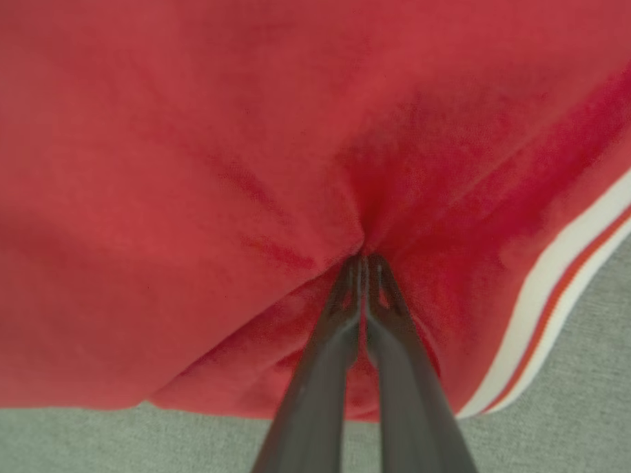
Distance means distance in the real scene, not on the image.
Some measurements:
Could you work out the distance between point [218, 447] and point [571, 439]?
13.0 cm
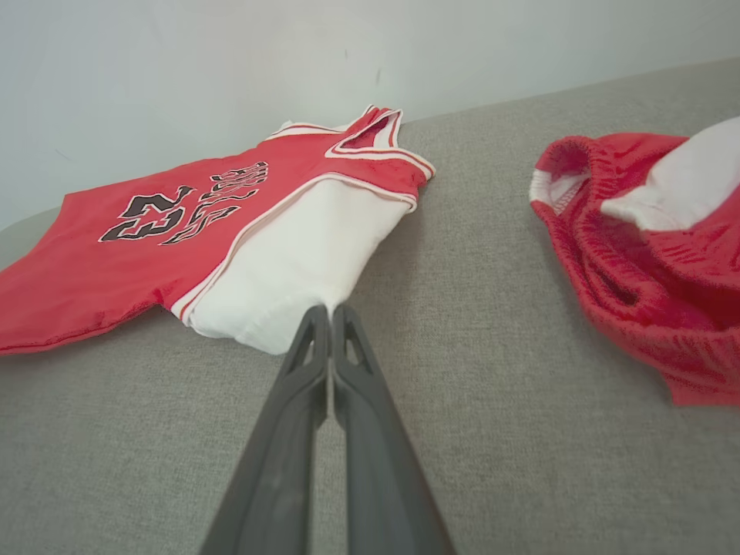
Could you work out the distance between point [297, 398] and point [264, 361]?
12.9 cm
